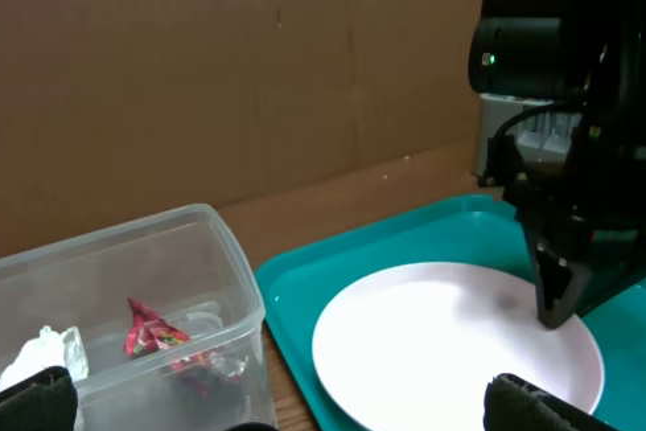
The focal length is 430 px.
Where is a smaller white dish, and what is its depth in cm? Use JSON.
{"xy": [430, 325], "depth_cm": 33.6}
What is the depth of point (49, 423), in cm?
8.5
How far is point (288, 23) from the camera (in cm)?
54.6
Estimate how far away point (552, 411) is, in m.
0.07
